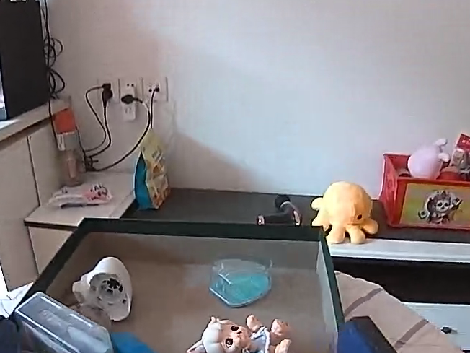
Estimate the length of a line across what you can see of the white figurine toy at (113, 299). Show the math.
True size ≈ 5.8 cm
Edges: (90, 271), (127, 316)
Size in pixels = √((127 - 90)² + (316 - 271)²) = 58 px
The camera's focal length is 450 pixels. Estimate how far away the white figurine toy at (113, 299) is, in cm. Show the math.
Distance from the camera = focal length · true size / size in pixels = 450 · 5.8 / 58 = 45.0 cm
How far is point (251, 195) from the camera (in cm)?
147.2
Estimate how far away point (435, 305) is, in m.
1.075
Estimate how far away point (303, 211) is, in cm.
132.0
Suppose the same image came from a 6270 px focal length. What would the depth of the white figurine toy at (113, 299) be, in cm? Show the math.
Distance from the camera = focal length · true size / size in pixels = 6270 · 5.8 / 58 = 627.0 cm
